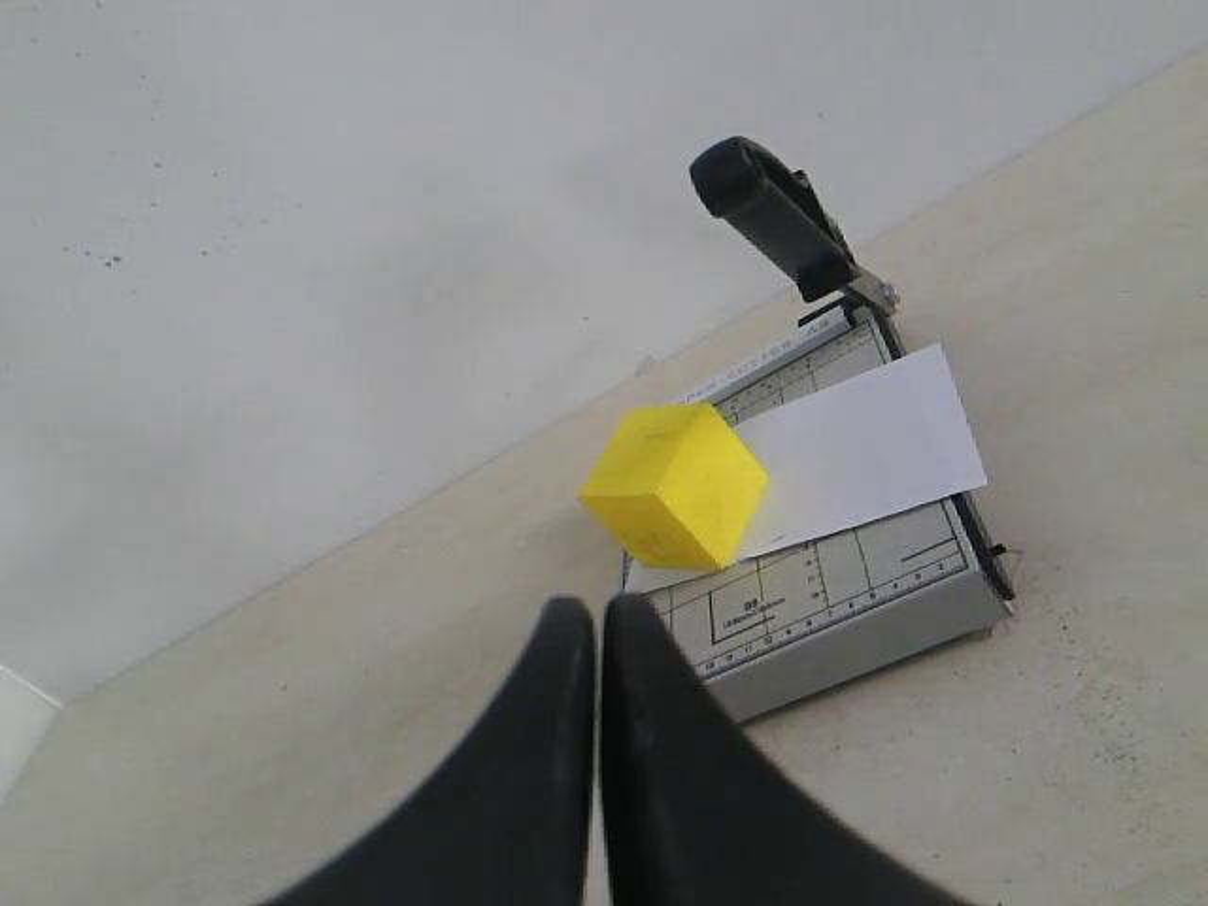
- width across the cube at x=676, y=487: 8.3 cm
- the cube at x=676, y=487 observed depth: 44.1 cm
